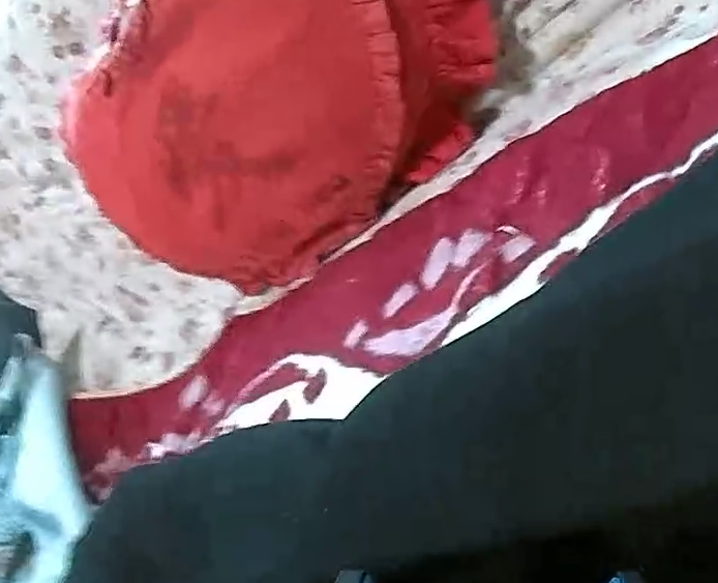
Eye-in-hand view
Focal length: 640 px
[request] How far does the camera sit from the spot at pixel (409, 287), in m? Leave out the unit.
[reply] 0.32
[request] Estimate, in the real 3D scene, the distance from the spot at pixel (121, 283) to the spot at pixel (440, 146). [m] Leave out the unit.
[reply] 0.51
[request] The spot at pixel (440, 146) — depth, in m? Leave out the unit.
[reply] 0.48
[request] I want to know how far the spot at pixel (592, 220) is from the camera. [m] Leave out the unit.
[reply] 0.23
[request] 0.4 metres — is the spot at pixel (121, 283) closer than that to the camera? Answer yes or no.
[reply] No.
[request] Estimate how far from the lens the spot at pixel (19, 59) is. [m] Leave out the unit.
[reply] 0.73
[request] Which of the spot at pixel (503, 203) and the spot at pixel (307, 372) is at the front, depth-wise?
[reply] spot at pixel (503, 203)
